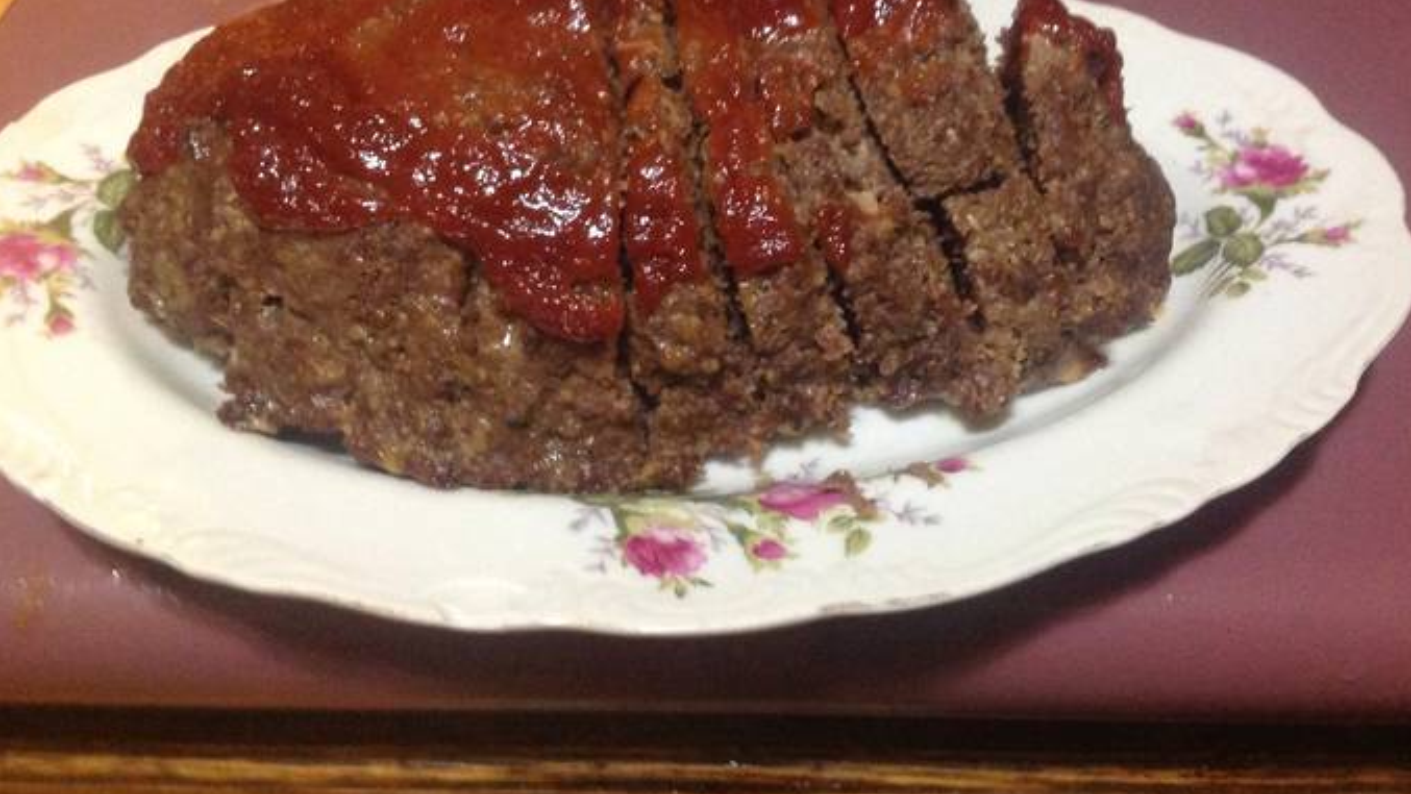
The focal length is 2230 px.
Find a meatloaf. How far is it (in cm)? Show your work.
Location: (632, 192)
Endpoints: (124, 209), (1166, 192)
Size in pixels = √((1166 - 124)² + (209 - 192)²) = 1042 px
Physical size ≈ 24.5 cm
Distance from the camera = focal length × physical size / size in pixels = 2230 × 24.5 / 1042 = 52.4 cm
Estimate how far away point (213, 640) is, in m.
0.49
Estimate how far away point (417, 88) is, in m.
0.51
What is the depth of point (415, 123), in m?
0.51
